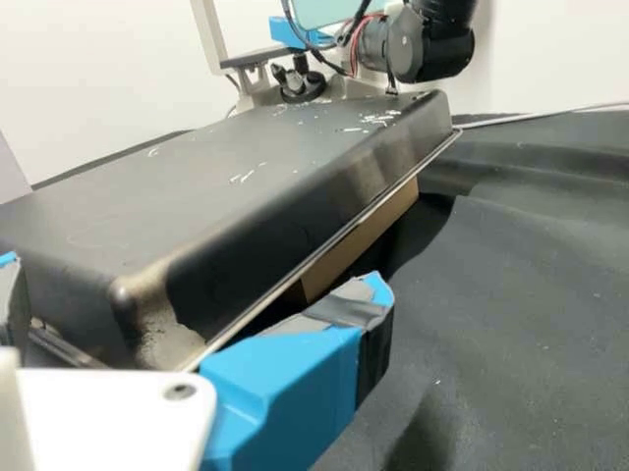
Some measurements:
Pixel column 621, row 119 sits deeper in the scene than pixel column 189, row 316, by 13.2 in.
Pixel column 50, row 73 sits deeper in the scene than pixel column 448, row 330, by 31.5 in.
Pixel column 607, row 23 sits deeper in the scene than pixel column 592, row 410, by 13.8 in.
The segment joining pixel column 189, row 316 and pixel column 621, row 119 has a length of 22.5 in.
The distance between the lens and pixel column 522, row 358 is 9.7 in.
